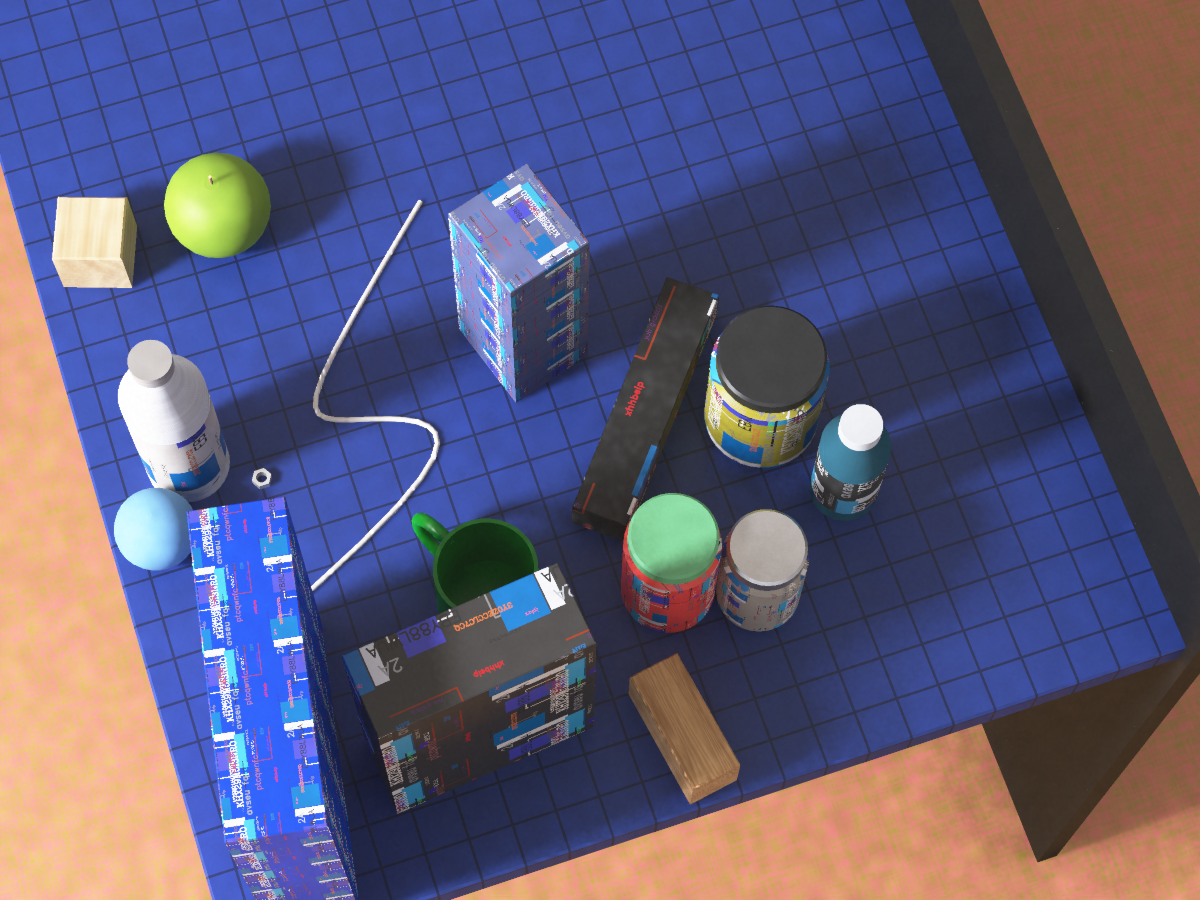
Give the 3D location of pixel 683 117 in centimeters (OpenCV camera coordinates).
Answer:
(6.5, -26.0, 206.6)

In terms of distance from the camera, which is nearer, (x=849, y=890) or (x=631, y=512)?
(x=631, y=512)

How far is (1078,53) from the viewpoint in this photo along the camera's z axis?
2862 mm

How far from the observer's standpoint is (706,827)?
2549mm

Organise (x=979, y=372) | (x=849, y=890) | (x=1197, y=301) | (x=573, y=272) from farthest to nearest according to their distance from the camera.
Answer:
(x=1197, y=301)
(x=849, y=890)
(x=979, y=372)
(x=573, y=272)

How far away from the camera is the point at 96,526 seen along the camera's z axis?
2.653 m

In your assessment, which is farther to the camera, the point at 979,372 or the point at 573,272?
the point at 979,372

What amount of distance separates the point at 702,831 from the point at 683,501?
31.47 inches

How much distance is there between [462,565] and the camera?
6.298 feet

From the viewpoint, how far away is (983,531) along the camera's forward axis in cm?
194.5

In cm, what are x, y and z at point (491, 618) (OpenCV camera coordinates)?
(-7.0, 10.8, 170.2)

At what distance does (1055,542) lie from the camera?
76.46 inches

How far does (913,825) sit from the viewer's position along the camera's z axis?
2551 millimetres

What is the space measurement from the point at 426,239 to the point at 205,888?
801 mm

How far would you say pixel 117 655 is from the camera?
2.605 metres

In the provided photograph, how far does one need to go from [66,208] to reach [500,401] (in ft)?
1.163

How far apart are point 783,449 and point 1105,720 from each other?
43.4cm
